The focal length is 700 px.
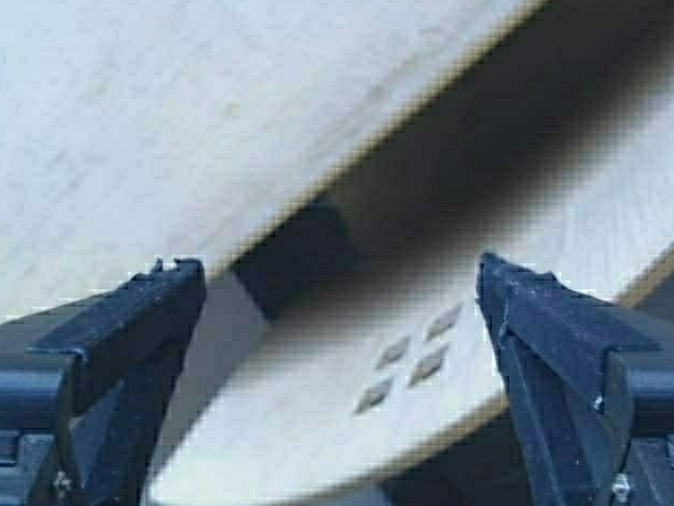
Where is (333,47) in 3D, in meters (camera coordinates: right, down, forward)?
(-0.002, -0.085, 0.289)

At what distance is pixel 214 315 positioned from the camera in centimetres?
100.6

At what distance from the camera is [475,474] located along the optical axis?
4.004 feet

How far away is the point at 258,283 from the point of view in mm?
1108

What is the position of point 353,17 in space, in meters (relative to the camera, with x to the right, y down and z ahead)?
(0.007, -0.094, 0.279)

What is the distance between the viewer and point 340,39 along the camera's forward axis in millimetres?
286

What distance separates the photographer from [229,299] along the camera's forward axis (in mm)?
1050

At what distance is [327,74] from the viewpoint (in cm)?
29.5

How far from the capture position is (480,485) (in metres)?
1.224

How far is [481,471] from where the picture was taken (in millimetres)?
1212

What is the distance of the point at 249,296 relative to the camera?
1.081 m

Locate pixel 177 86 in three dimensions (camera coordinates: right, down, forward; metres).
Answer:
(-0.072, -0.076, 0.319)
